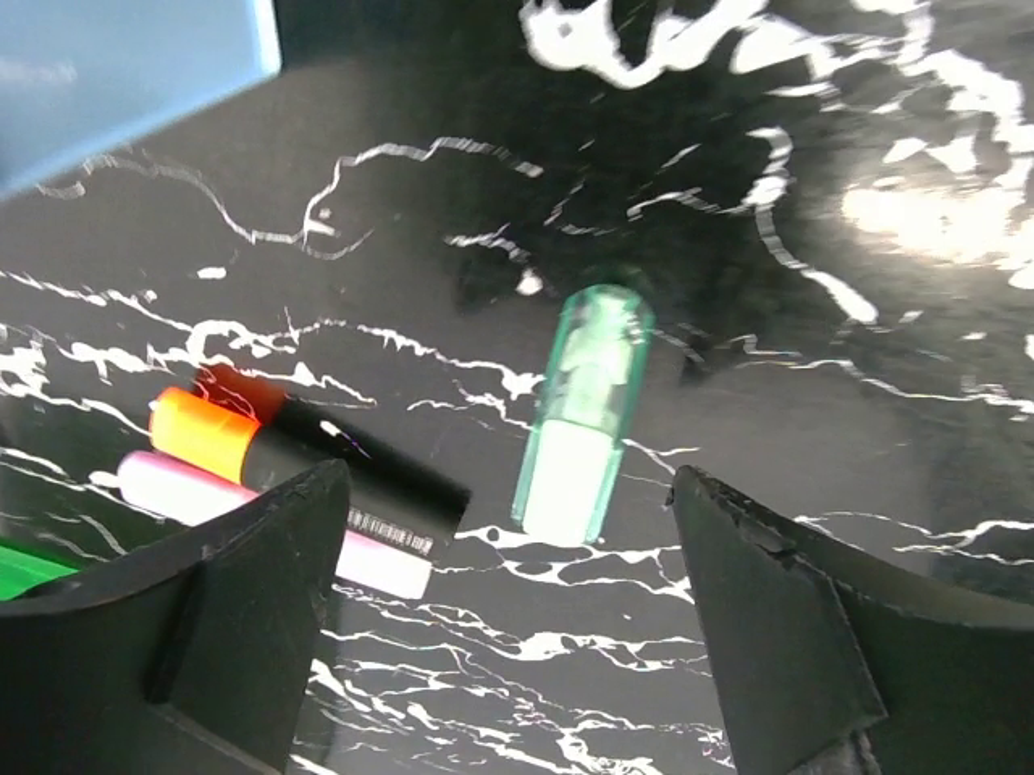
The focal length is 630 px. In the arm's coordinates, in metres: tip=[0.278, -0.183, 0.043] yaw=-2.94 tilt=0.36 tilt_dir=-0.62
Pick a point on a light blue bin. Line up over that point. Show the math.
Light blue bin: at (99, 73)
Going straight down, the gripper lands at: (535, 415)
Error right in the picture: about -0.063 m
Error up in the picture: about 0.086 m
Picture right, in the arm's axes = (cos(yaw), sin(yaw)) = (cos(-2.94), sin(-2.94)) = (-0.980, -0.200)
Picture up, in the arm's axes = (-sin(yaw), cos(yaw)) = (0.200, -0.980)
Move = error right * picture right + error up * picture up = -0.063 * (-0.980, -0.200) + 0.086 * (0.200, -0.980) = (0.079, -0.072) m
New position = tip + move = (0.278, -0.183) + (0.079, -0.072) = (0.357, -0.255) m
Distance to move = sqrt(0.079^2 + (-0.072)^2) = 0.107 m
Already lined up (within 0.02 m)? 0.107 >= 0.02, so no
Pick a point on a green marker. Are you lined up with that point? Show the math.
Green marker: at (598, 359)
Going straight down, the gripper lands at: (535, 415)
Error right in the picture: about 0.016 m
Error up in the picture: about 0.021 m
Picture right, in the arm's axes = (cos(yaw), sin(yaw)) = (cos(-2.94), sin(-2.94)) = (-0.980, -0.200)
Picture up, in the arm's axes = (-sin(yaw), cos(yaw)) = (0.200, -0.980)
Move = error right * picture right + error up * picture up = 0.016 * (-0.980, -0.200) + 0.021 * (0.200, -0.980) = (-0.011, -0.024) m
New position = tip + move = (0.278, -0.183) + (-0.011, -0.024) = (0.267, -0.207) m
Distance to move = sqrt((-0.011)^2 + (-0.024)^2) = 0.026 m
Lined up (within 0.02 m)? 0.026 >= 0.02, so no
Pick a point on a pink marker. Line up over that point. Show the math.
Pink marker: at (163, 485)
Going straight down, the gripper lands at: (535, 415)
Error right in the picture: about -0.136 m
Error up in the picture: about -0.055 m
Picture right, in the arm's axes = (cos(yaw), sin(yaw)) = (cos(-2.94), sin(-2.94)) = (-0.980, -0.200)
Picture up, in the arm's axes = (-sin(yaw), cos(yaw)) = (0.200, -0.980)
Move = error right * picture right + error up * picture up = -0.136 * (-0.980, -0.200) + (-0.055) * (0.200, -0.980) = (0.122, 0.081) m
New position = tip + move = (0.278, -0.183) + (0.122, 0.081) = (0.400, -0.102) m
Distance to move = sqrt(0.122^2 + 0.081^2) = 0.146 m
Already lined up (within 0.02 m)? 0.146 >= 0.02, so no
